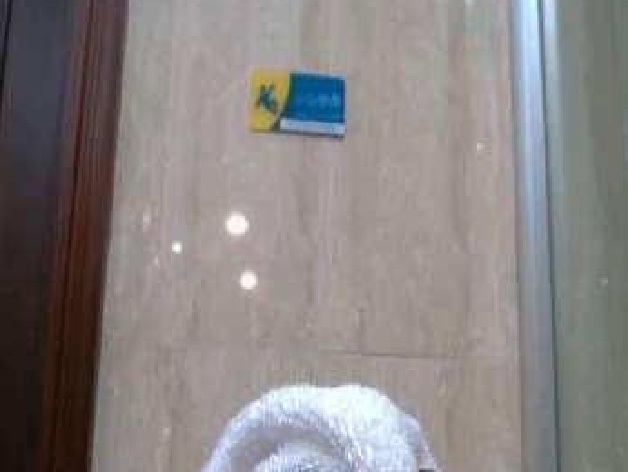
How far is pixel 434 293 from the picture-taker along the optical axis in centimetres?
71.8

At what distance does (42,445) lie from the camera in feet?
2.095

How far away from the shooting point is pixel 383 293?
0.714 m

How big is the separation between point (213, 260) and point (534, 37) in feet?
1.556

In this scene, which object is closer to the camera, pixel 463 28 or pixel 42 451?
pixel 42 451

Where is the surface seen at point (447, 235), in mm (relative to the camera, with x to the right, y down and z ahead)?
(169, -1, 736)

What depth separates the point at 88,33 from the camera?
29.16 inches

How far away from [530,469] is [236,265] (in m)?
0.384

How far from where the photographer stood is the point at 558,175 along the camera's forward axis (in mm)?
729

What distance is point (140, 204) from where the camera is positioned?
2.356 ft

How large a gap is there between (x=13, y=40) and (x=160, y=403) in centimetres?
45.8

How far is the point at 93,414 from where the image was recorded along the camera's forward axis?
0.643 meters

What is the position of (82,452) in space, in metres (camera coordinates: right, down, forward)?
(-0.244, 0.173, 0.632)

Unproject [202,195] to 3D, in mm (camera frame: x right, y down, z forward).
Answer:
(-133, -36, 727)

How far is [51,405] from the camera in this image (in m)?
0.645

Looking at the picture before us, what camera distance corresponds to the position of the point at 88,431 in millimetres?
638

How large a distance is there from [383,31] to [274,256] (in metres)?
0.274

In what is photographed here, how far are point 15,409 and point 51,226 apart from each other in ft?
0.623

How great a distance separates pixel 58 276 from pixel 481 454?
1.665ft

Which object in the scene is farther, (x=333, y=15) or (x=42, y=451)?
(x=333, y=15)
